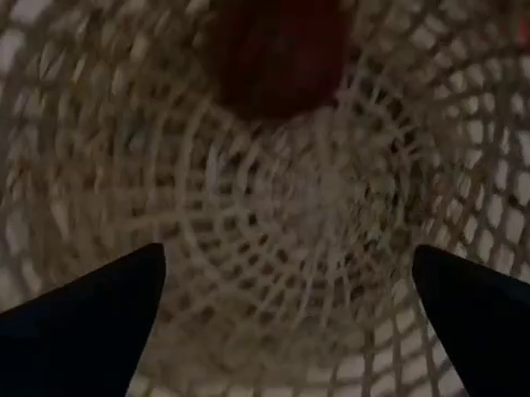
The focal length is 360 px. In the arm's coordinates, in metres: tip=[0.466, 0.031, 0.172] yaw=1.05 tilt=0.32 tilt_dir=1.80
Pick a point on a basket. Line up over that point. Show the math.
Basket: pixel (282, 186)
Where the gripper would land: (229, 200)
Gap right in the image: about 0.039 m
Gap up in the image: about 0.010 m
Image right, in the arm's axes = (cos(yaw), sin(yaw)) = (cos(1.05), sin(1.05)) = (0.498, 0.867)
Image up, in the arm's axes = (-sin(yaw), cos(yaw)) = (-0.867, 0.498)
Move = gap right * image right + gap up * image up = 0.039 * (0.498, 0.867) + 0.010 * (-0.867, 0.498) = (0.011, 0.039) m
Target = tip + move = (0.466, 0.031) + (0.011, 0.039) = (0.477, 0.070) m
Length of the move = sqrt(0.011^2 + 0.039^2) = 0.041 m
Already lined up (within 0.02 m)? 0.041 >= 0.02, so no
